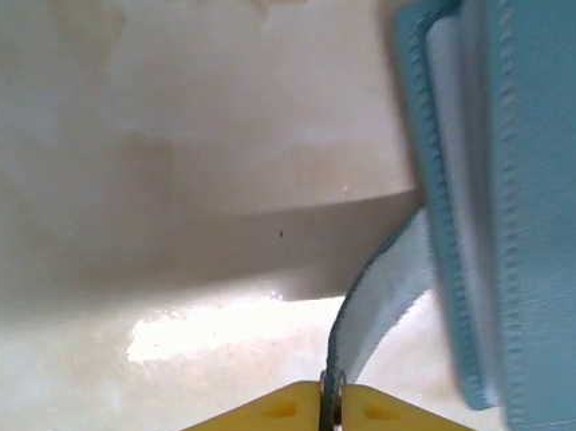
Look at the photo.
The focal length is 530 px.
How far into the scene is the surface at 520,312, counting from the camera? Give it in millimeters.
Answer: about 109 mm
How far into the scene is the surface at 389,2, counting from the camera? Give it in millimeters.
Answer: about 107 mm
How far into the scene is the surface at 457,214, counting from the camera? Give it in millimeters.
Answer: about 113 mm
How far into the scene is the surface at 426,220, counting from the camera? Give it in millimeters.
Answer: about 120 mm
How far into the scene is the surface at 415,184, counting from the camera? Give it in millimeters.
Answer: about 119 mm
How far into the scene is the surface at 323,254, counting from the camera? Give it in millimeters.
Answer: about 122 mm
